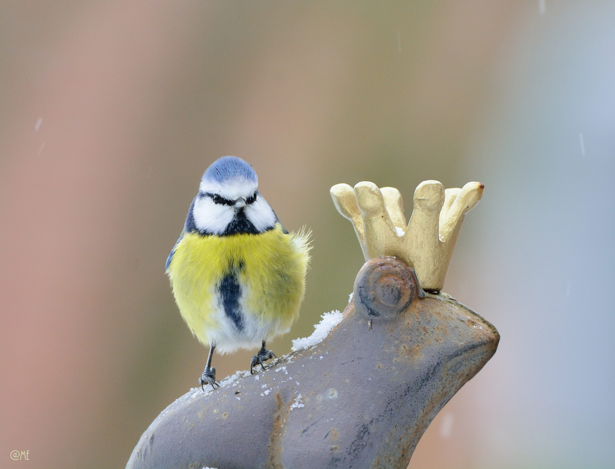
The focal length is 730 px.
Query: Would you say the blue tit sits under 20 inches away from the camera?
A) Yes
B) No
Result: A)
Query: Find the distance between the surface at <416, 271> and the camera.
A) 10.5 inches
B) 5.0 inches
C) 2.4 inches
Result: A)
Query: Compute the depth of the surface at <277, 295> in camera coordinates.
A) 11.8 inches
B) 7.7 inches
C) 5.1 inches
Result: A)
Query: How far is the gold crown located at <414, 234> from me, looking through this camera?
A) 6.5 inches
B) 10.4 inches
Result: B)
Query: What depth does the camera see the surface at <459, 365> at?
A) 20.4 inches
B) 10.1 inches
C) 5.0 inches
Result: B)
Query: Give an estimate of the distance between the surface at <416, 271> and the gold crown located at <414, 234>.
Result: 0.5 inches
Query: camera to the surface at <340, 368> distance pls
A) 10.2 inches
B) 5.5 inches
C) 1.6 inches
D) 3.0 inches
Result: A)
